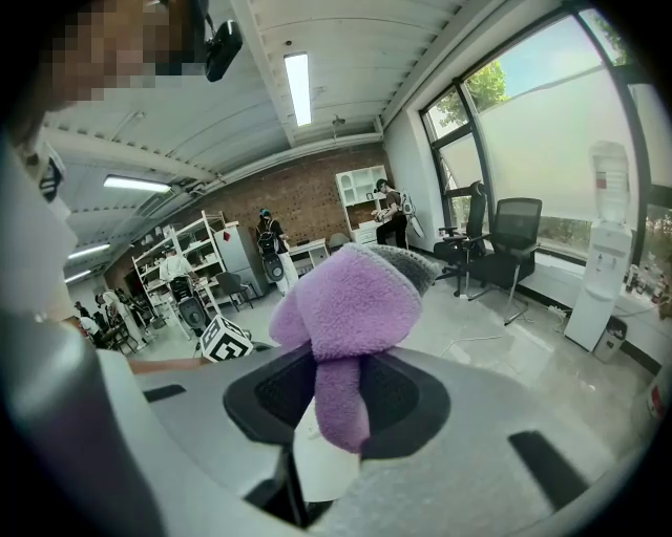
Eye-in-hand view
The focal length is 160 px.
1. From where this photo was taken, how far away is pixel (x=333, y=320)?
roughly 0.08 metres
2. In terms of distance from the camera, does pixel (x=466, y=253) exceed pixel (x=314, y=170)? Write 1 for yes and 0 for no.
0
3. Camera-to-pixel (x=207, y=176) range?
roughly 2.53 metres
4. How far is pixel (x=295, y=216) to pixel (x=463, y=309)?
roughly 3.33 metres
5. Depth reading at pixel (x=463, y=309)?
roughly 1.30 metres
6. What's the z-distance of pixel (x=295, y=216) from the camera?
roughly 3.32 metres
